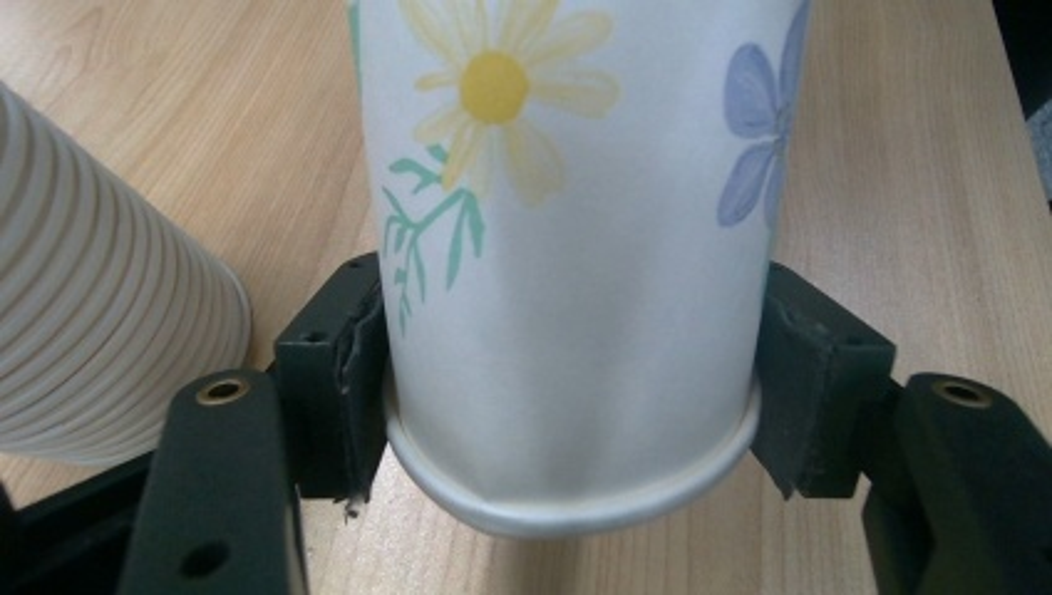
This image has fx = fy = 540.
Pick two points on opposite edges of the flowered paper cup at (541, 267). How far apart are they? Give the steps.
True size: about 5.2 cm
Opposite edges: (380, 267), (767, 267)
Apparent size = 767 - 380 = 387 px
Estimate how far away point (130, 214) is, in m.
0.13
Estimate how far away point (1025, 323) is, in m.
0.16
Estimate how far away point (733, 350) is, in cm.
7.3
